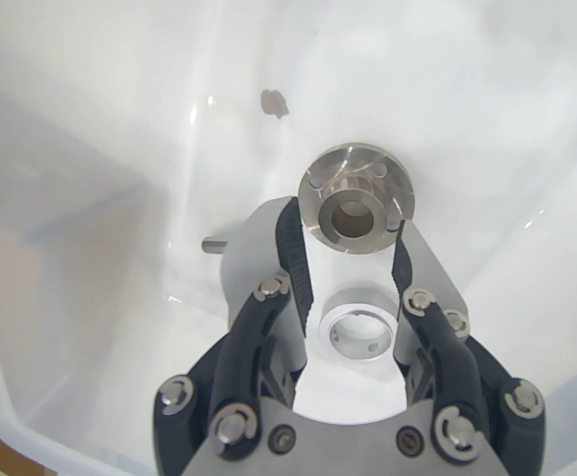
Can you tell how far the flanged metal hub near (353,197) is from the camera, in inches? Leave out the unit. 5.2
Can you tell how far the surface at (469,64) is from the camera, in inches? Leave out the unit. 4.4
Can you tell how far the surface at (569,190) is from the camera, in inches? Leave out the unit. 4.8
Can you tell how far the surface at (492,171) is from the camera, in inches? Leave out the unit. 5.1
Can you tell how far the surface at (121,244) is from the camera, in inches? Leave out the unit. 7.1
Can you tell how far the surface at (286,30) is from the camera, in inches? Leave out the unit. 4.9
